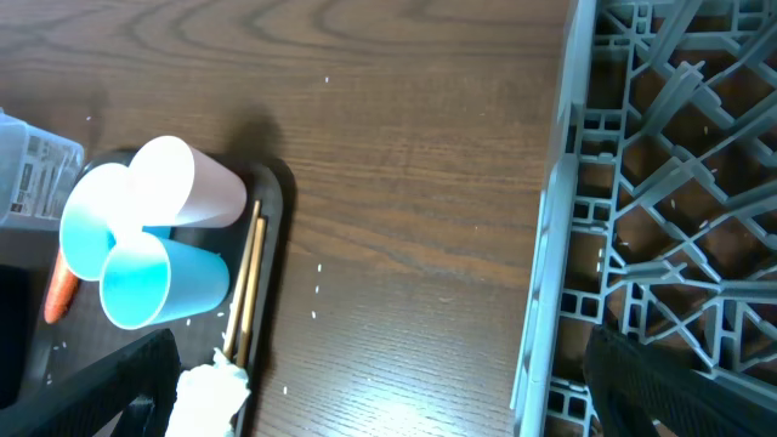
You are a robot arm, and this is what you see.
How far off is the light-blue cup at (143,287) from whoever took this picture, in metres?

roughly 0.350m

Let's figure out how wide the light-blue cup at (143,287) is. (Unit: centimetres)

roughly 7.0cm

